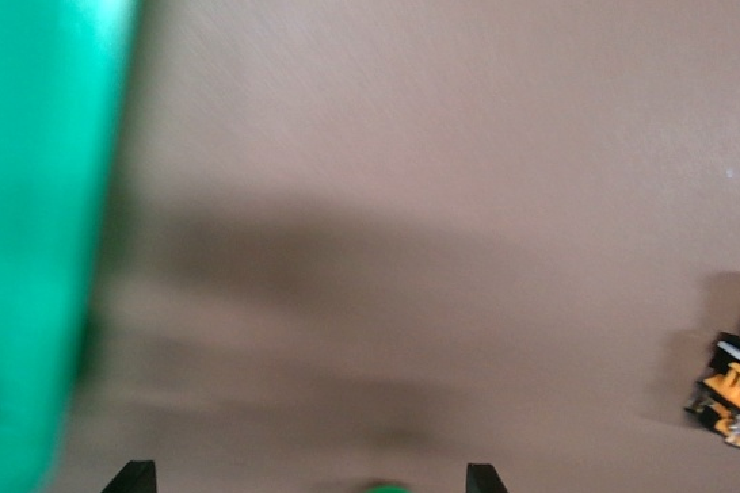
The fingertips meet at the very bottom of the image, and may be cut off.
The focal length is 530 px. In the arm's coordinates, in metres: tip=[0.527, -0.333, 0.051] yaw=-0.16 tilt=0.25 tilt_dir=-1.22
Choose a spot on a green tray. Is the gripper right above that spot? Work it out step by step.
Green tray: pixel (21, 27)
Spot straight below the gripper: (302, 383)
Offset right in the picture ≈ -0.085 m
Offset up in the picture ≈ 0.137 m
Picture right, in the arm's axes = (cos(yaw), sin(yaw)) = (cos(-0.16), sin(-0.16)) = (0.987, -0.159)
Picture up, in the arm's axes = (-sin(yaw), cos(yaw)) = (0.159, 0.987)
Move = offset right · picture right + offset up · picture up = -0.085 · (0.987, -0.159) + 0.137 · (0.159, 0.987) = (-0.062, 0.149) m
New position = tip + move = (0.527, -0.333) + (-0.062, 0.149) = (0.465, -0.184) m
Distance to move = √((-0.062)² + 0.149²) = 0.161 m
Lined up (within 0.02 m)? 0.161 ≥ 0.02, so no
